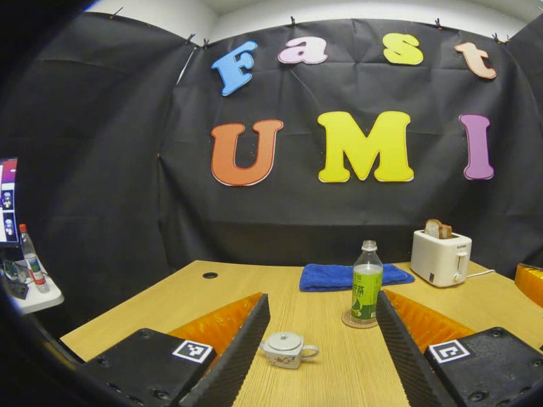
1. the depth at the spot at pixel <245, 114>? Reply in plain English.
The camera is 0.895 m from the spot at pixel <245, 114>.
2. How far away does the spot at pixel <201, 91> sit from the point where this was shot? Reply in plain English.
About 0.961 m.
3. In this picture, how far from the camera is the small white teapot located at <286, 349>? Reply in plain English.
I'd estimate 0.259 m.
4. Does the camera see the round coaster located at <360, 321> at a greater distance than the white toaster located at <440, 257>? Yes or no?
no
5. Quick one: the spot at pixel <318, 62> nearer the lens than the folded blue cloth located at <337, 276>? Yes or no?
no
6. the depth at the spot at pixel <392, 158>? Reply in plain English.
Looks like 0.673 m.
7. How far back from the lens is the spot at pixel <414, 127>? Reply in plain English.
It's roughly 0.641 m from the lens.
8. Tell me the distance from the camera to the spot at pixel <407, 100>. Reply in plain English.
It's roughly 0.650 m from the lens.
